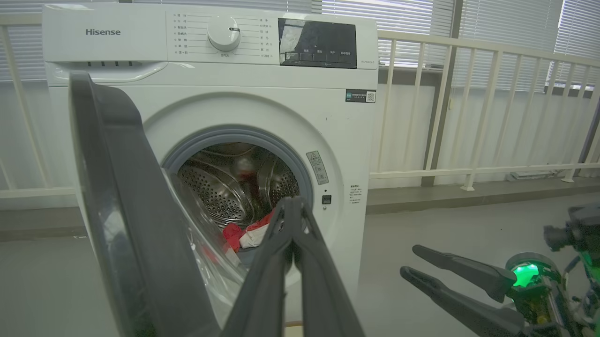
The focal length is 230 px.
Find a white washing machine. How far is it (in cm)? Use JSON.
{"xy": [246, 81], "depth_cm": 41.4}
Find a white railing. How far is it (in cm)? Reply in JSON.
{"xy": [500, 49], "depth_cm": 130.1}
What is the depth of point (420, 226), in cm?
125.1
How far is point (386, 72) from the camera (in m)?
1.383
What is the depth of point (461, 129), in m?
1.490
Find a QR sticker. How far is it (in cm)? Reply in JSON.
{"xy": [369, 92], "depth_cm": 46.4}
